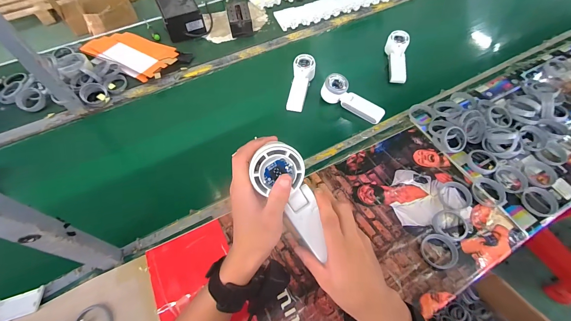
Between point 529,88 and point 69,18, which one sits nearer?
point 529,88

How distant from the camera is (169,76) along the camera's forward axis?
2.493ft

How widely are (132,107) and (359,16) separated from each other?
0.773m

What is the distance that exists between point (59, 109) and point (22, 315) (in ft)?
1.667

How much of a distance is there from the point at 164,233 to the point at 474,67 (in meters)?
1.908

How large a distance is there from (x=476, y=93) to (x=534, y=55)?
0.265 m

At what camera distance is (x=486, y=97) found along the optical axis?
2.189ft

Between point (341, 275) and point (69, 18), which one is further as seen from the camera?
point (69, 18)

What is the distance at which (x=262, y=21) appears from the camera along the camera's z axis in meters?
0.871

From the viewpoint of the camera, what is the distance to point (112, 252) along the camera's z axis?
0.468 meters

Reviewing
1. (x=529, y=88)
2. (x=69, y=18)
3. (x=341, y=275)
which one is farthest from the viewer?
(x=69, y=18)

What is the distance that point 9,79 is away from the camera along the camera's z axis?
742 mm

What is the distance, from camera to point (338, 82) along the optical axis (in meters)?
0.665

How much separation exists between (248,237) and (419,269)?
34.7 cm

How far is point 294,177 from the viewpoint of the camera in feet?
0.920

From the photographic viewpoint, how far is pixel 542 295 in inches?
41.89

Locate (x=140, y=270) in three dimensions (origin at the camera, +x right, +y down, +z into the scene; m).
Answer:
(-0.252, 0.191, 0.462)

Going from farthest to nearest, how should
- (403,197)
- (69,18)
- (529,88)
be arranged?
(69,18)
(529,88)
(403,197)

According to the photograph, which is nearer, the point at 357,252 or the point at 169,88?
the point at 357,252

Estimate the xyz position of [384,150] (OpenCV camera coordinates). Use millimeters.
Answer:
(220, -22, 593)

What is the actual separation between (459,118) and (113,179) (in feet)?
2.995

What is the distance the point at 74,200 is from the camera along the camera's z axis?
726mm

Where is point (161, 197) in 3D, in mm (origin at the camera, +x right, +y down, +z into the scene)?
(-383, 114, 822)
